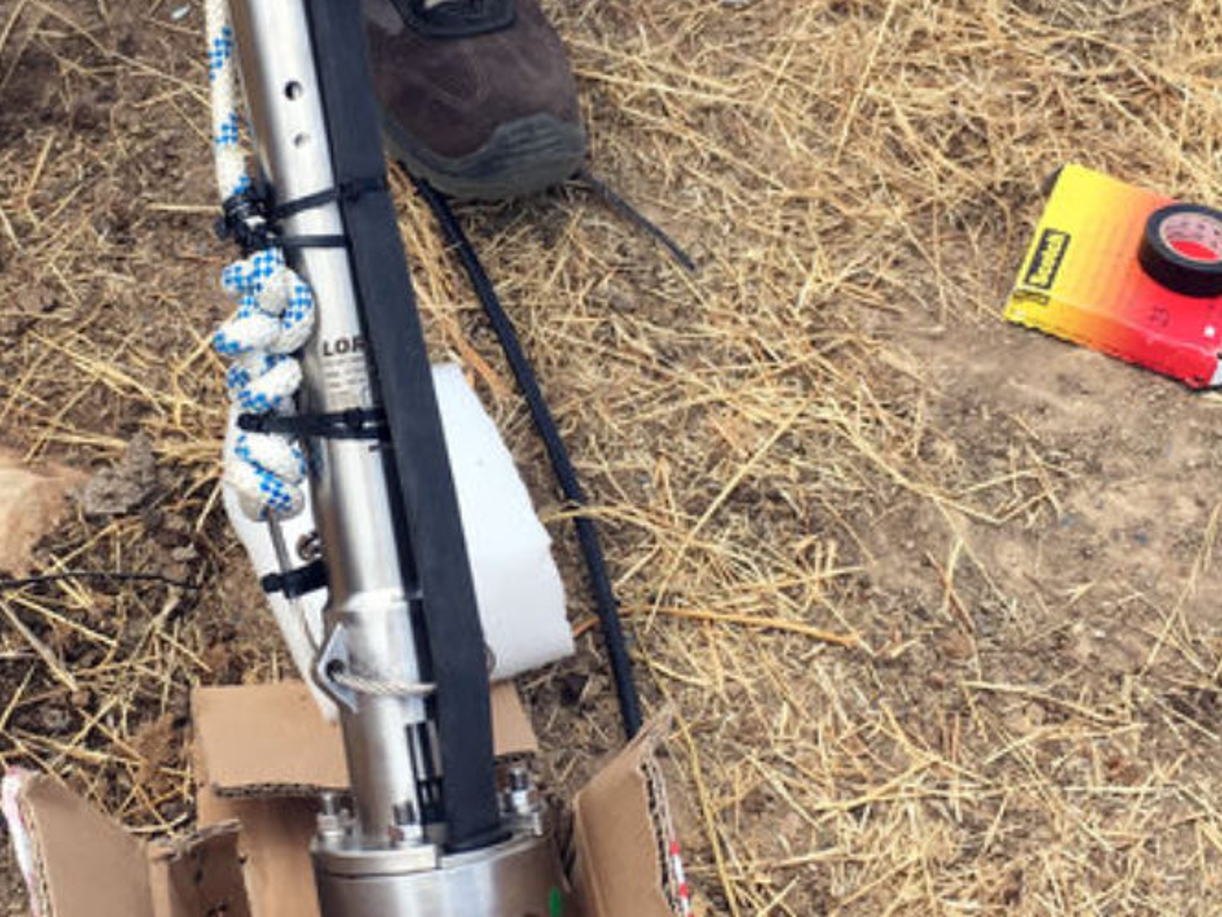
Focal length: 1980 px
> Wider than 0.026 m? I mean the black electrical cable on ground at pixel (553, 459).
no
